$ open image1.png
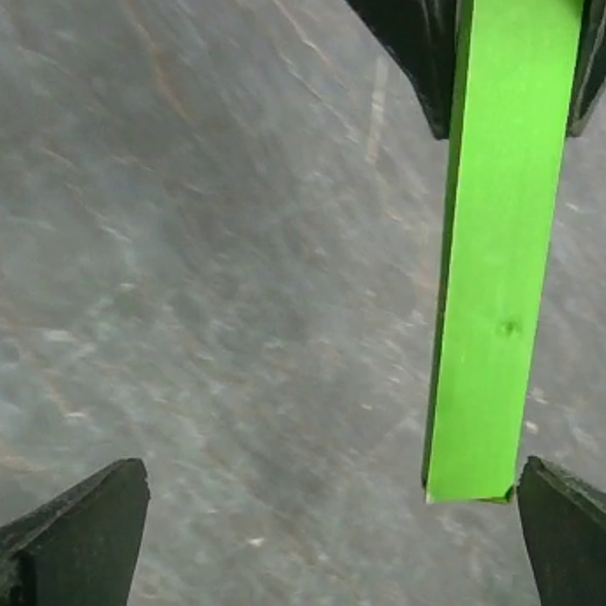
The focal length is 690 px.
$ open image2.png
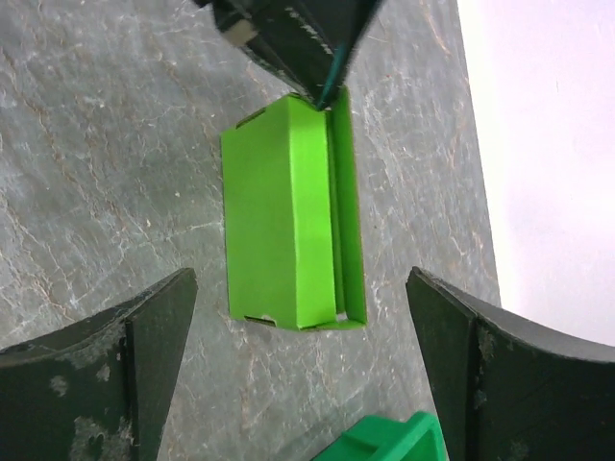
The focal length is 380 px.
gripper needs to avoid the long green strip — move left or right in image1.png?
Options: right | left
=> left
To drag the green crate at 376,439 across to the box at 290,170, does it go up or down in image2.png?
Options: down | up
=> up
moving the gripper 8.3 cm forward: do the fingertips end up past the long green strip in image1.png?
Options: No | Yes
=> Yes
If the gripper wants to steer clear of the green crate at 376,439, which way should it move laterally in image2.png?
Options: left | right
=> left
